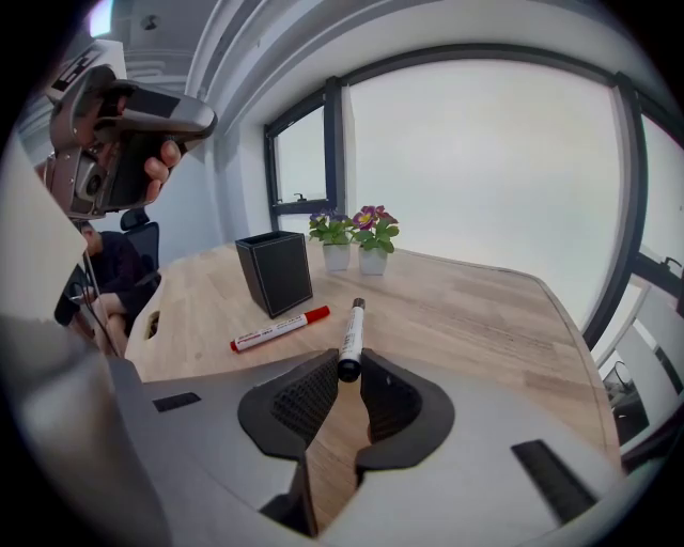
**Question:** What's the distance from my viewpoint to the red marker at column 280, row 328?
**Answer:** About 19.9 cm.

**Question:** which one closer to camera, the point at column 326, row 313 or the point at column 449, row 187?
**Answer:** The point at column 326, row 313.

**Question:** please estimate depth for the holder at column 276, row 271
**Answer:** About 22.2 cm.

